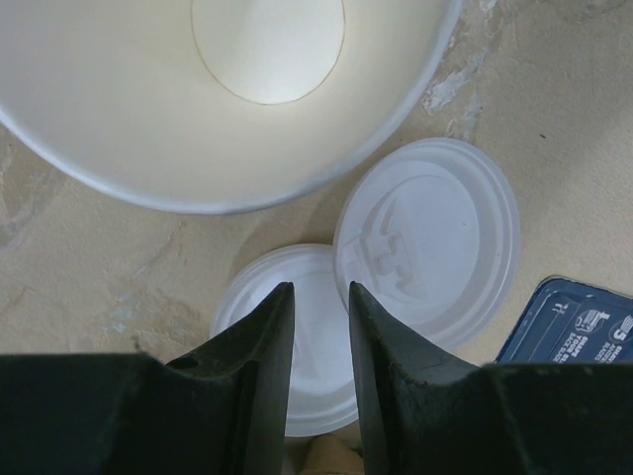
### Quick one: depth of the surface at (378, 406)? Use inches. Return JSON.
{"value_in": 2.6}

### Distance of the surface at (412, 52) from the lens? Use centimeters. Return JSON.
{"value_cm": 6.7}

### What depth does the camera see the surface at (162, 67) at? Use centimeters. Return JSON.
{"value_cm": 12.7}

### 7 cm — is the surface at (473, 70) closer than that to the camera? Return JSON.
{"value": false}

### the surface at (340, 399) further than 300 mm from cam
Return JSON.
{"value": false}

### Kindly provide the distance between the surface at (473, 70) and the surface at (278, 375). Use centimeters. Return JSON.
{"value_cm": 14.7}

